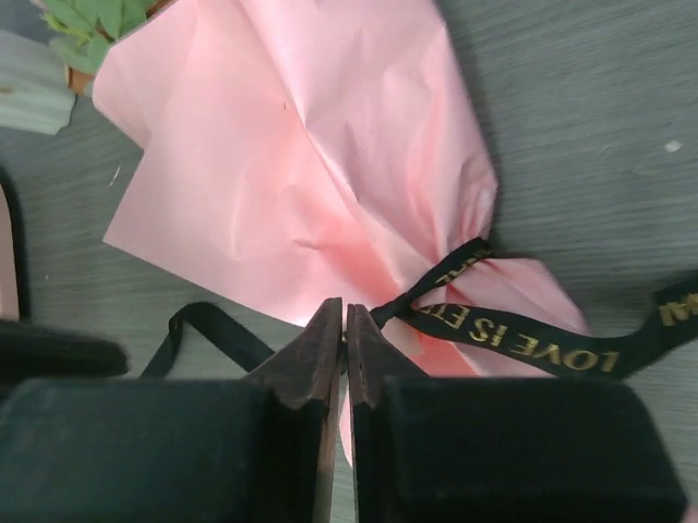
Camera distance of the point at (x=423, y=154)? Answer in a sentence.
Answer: The point at (x=423, y=154) sits 19.2 centimetres from the camera.
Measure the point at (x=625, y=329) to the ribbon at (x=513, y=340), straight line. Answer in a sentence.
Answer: The distance of the point at (x=625, y=329) from the ribbon at (x=513, y=340) is about 7.9 centimetres.
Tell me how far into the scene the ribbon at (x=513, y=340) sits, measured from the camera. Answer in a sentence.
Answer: The camera sees the ribbon at (x=513, y=340) at a depth of 15.4 centimetres.
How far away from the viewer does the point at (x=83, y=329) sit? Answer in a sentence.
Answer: As far as I can tell, the point at (x=83, y=329) is 41.6 centimetres from the camera.
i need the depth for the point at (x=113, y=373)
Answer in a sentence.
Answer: The image puts the point at (x=113, y=373) at a depth of 15.5 centimetres.
